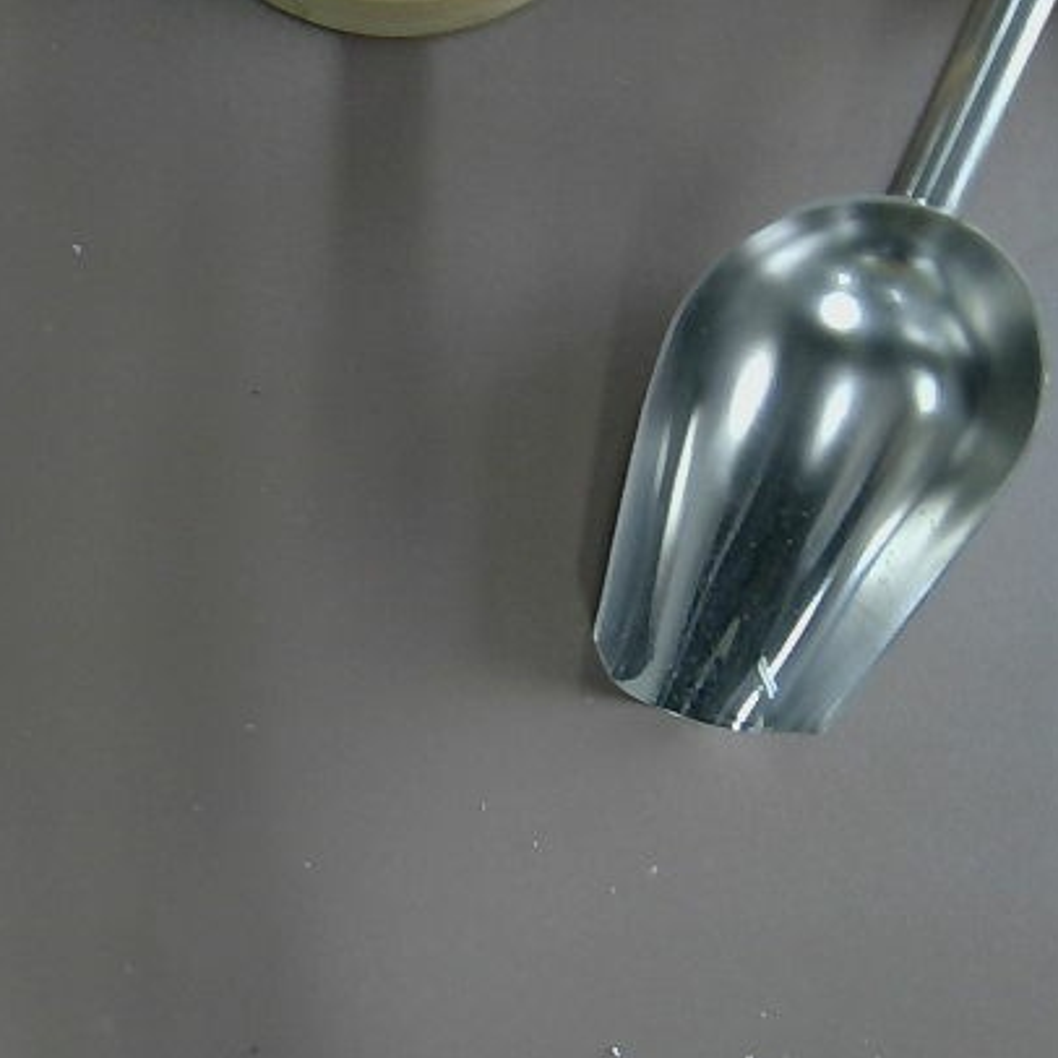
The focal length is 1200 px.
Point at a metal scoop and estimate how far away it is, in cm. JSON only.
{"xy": [848, 373], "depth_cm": 31.9}
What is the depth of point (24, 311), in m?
0.346
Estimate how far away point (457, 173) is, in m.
0.344
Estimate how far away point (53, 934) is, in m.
0.356
